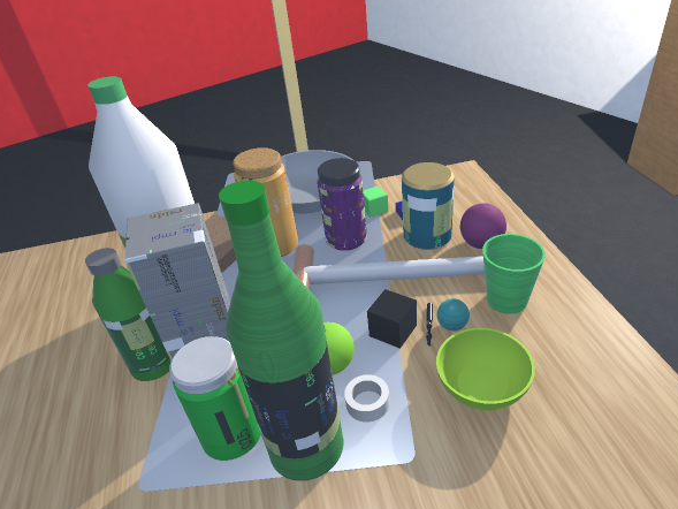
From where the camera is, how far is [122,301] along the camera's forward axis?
55.8 cm

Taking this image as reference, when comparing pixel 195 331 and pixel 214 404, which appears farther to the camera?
pixel 195 331

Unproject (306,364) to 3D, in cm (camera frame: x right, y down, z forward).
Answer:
(-2.5, 8.7, 41.3)

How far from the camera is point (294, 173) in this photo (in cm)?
95.4

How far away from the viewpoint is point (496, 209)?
2.380 feet

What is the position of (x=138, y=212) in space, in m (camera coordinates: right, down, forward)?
(-0.206, -0.043, 0.559)

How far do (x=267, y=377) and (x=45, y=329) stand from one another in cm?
45.1

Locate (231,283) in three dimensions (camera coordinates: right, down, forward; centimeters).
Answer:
(-15.0, 4.2, 75.2)

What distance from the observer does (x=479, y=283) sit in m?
0.698

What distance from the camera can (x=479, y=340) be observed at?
1.927ft

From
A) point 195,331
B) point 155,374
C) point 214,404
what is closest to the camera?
point 214,404

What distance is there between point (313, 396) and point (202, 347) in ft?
0.399

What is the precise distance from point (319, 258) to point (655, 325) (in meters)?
1.541

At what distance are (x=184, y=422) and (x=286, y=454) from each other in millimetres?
153

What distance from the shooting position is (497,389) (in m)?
0.555

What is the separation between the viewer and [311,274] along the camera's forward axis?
0.716 meters

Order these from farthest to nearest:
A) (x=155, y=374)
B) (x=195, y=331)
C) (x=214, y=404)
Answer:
(x=155, y=374), (x=195, y=331), (x=214, y=404)

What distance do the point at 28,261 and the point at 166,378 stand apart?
1.236 ft

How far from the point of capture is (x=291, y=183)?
945 millimetres

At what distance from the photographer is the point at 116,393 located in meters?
0.619

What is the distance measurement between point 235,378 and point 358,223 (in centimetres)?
34.2

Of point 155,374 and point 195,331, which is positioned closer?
point 195,331
